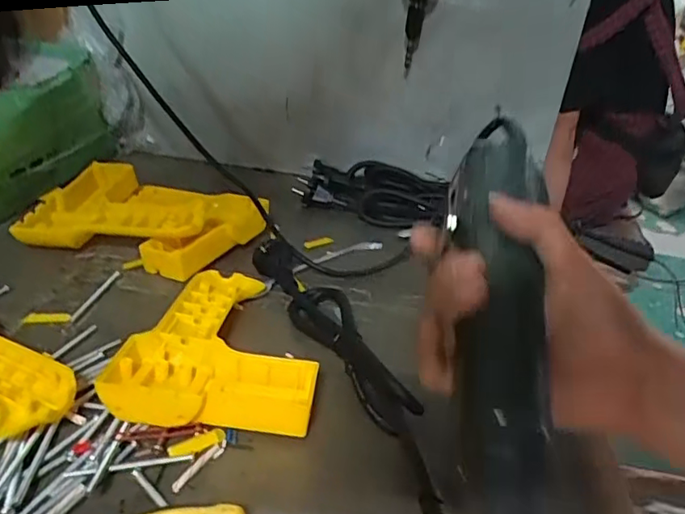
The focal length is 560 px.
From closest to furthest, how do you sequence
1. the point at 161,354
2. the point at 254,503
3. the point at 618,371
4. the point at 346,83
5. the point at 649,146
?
the point at 618,371, the point at 254,503, the point at 161,354, the point at 346,83, the point at 649,146

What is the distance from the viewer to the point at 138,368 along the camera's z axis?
1.152 ft

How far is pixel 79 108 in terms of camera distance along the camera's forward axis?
0.580 metres

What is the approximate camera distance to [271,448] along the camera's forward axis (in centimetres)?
32.1

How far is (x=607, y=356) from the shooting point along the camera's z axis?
0.248m

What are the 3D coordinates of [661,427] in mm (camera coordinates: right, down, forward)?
(142, 76, 241)

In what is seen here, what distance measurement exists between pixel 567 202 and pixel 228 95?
679 millimetres

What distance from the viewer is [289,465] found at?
31.1 centimetres

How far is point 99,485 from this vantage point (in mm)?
294

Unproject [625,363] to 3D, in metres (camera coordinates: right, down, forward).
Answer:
(0.128, 0.048, 0.246)

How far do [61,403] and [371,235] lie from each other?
314 millimetres

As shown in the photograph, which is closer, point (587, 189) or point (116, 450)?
point (116, 450)

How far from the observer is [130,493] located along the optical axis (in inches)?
11.50

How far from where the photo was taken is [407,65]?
1.874 ft

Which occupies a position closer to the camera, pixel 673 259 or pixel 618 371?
pixel 618 371

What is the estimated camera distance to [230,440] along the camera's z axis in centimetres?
32.5

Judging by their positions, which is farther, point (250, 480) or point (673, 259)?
point (673, 259)

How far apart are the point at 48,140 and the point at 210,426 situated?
0.371 m

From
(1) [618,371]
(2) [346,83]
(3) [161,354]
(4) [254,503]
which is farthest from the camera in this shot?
(2) [346,83]

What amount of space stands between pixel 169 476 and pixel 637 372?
0.788 ft

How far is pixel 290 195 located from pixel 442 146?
229 millimetres

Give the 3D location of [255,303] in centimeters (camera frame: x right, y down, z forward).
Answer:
(-6.7, 3.6, 44.0)

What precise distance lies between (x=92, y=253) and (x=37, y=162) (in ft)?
0.427
